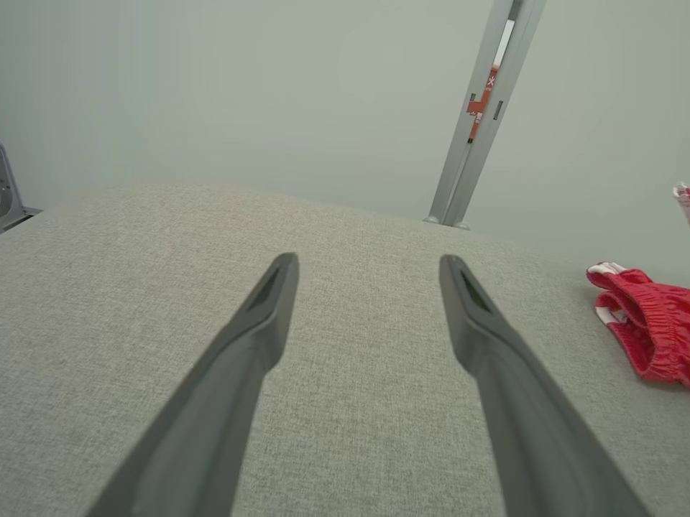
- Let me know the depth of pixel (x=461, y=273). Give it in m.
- 0.093 metres
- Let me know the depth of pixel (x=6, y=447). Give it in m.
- 0.171 metres
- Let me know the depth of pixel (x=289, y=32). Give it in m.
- 0.614 metres
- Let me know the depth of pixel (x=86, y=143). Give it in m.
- 0.771 metres
